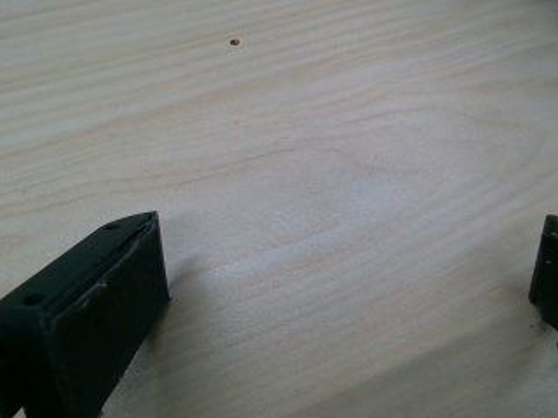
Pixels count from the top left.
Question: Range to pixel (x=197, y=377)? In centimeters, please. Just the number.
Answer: 9

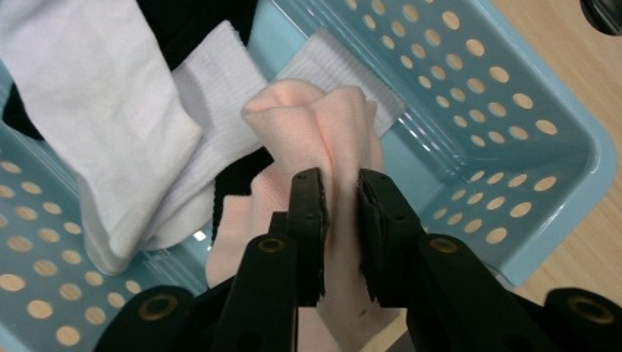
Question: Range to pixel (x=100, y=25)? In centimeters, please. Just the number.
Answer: 18

